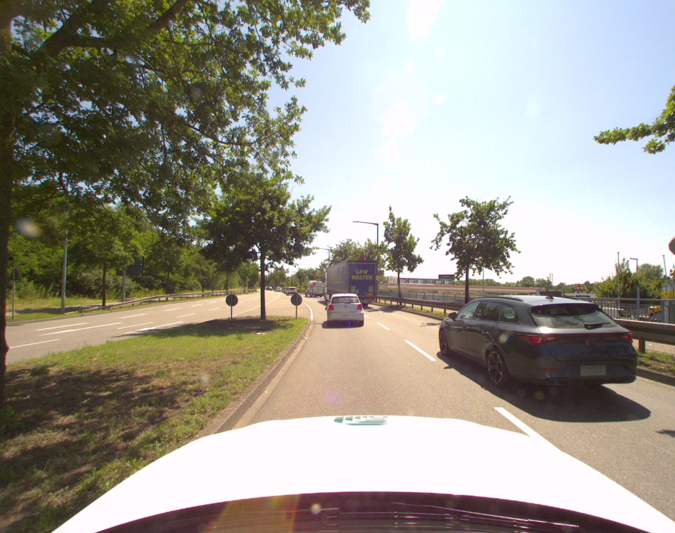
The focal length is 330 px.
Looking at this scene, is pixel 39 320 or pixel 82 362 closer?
pixel 82 362

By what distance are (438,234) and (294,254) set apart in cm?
762

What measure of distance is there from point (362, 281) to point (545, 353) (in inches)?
952

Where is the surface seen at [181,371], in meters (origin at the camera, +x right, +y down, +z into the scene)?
(-2.82, 1.89, 6.12)

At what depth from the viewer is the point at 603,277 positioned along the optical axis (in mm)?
31830

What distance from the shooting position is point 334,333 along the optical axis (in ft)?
40.5

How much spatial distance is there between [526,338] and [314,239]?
1247cm

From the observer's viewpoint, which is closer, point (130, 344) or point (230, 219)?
point (130, 344)

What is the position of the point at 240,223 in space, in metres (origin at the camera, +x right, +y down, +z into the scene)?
(-4.32, -1.85, 15.42)

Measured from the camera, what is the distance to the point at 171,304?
36.4 meters

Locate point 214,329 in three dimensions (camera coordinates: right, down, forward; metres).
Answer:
(-4.84, 2.48, 13.39)

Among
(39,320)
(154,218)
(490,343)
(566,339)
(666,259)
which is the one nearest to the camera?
(566,339)

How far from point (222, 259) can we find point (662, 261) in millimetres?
36695

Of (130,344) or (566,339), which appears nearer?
(566,339)

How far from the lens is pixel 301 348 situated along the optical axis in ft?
30.1

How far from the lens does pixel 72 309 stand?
26.1 m

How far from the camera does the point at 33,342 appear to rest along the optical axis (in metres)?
11.5

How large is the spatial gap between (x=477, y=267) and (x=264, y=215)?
1195 centimetres

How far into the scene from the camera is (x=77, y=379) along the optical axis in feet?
18.1

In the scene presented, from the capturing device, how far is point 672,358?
18.8 ft

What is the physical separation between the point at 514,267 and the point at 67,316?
26.0m

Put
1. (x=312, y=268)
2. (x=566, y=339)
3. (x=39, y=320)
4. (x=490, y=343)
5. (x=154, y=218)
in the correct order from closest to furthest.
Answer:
(x=566, y=339) → (x=490, y=343) → (x=154, y=218) → (x=39, y=320) → (x=312, y=268)

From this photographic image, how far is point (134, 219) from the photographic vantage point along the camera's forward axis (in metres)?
5.88
